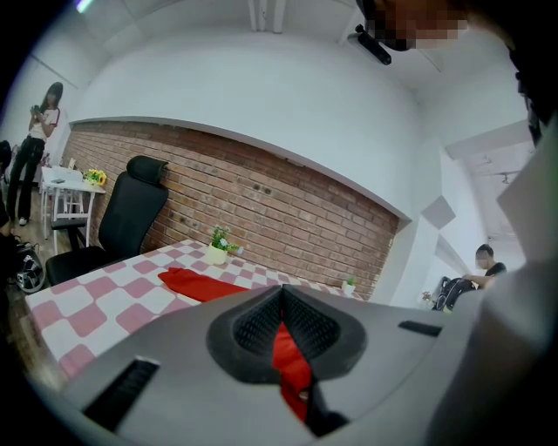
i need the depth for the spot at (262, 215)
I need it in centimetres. The spot at (262, 215) sits about 77.9 centimetres away.
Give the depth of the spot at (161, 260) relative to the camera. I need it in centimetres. The depth is 40.2 centimetres.
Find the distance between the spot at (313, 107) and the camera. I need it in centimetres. The camera is 64.1 centimetres from the spot at (313, 107).
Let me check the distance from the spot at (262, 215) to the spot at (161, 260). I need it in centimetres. Just about 55.2 centimetres.
